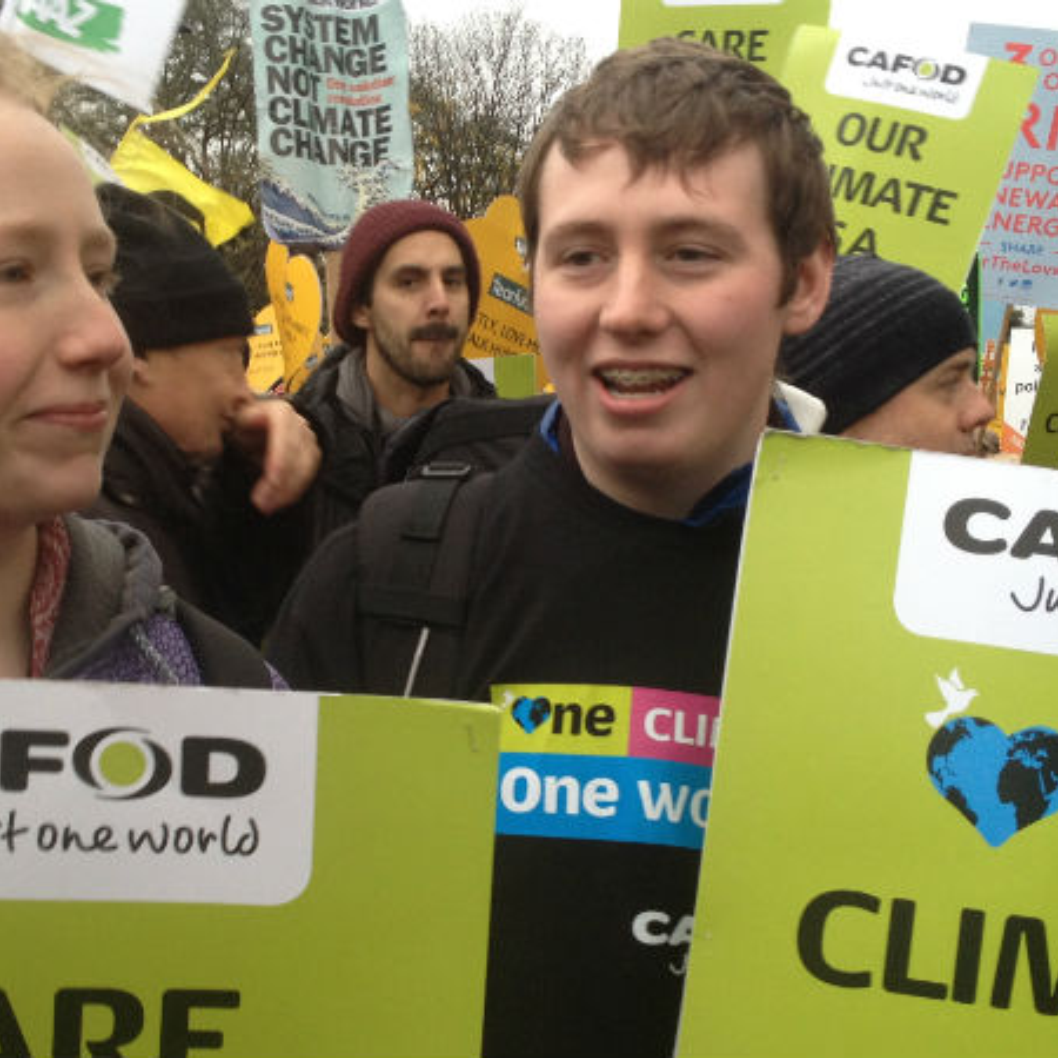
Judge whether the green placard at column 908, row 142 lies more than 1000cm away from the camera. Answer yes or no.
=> no
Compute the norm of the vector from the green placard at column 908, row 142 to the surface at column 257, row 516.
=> 153cm
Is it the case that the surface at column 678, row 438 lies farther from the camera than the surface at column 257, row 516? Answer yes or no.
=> no
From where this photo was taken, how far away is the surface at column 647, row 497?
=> 217cm
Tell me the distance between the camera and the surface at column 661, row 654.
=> 210cm
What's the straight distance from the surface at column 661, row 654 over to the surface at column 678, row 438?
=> 20cm
